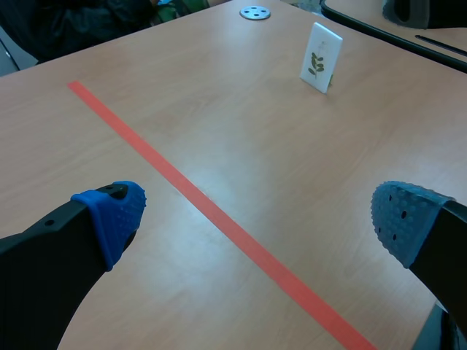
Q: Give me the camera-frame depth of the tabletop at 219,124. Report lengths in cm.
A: about 43.0 centimeters
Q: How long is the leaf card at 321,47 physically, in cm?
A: about 9.1 centimeters
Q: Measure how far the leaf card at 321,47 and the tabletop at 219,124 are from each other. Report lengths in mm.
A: about 210 millimeters
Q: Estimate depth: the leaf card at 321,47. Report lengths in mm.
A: about 458 millimeters
